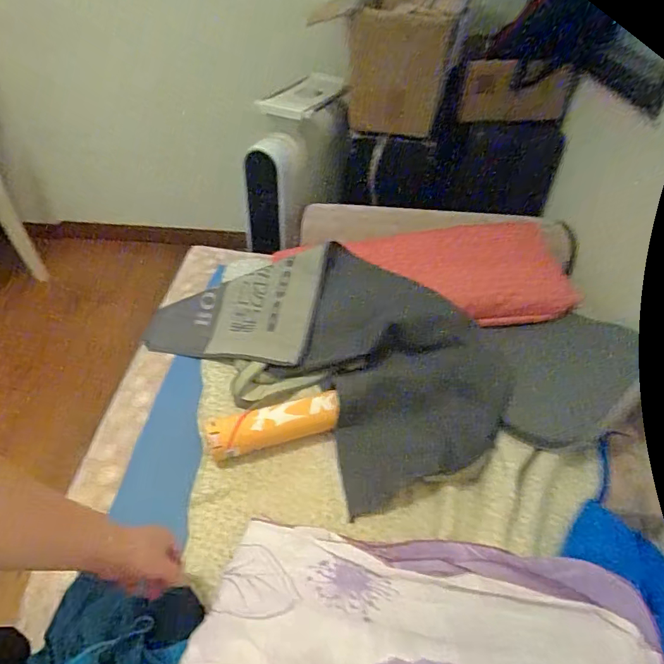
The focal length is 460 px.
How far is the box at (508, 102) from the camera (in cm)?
128.2
